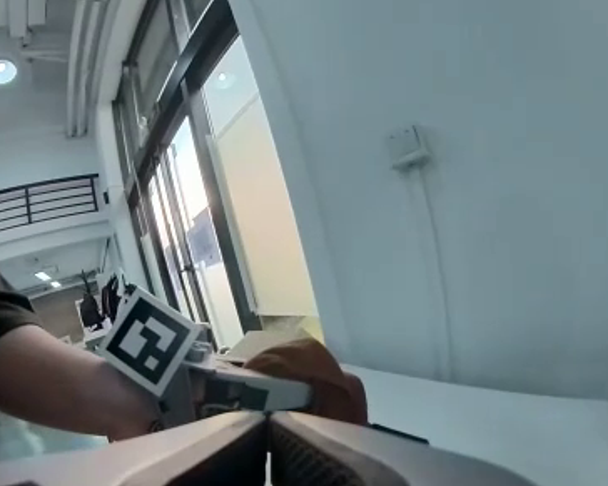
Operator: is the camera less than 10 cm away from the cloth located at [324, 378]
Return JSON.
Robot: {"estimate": false}
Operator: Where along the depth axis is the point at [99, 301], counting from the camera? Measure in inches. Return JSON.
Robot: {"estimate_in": 126.5}
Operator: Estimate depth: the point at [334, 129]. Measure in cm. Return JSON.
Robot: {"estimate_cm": 66.4}
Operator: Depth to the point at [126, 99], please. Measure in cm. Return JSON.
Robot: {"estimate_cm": 287.7}
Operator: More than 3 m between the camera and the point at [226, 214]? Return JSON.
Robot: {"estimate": false}
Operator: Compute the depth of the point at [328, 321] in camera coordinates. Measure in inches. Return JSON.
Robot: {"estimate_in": 29.4}
